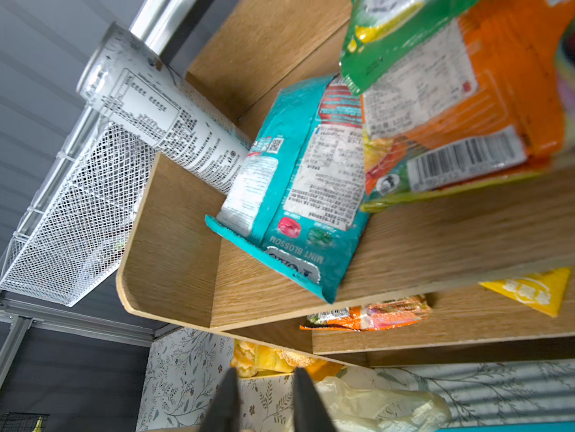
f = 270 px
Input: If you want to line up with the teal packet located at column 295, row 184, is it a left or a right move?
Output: Right.
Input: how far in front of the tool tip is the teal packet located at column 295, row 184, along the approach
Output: 0.108 meters.
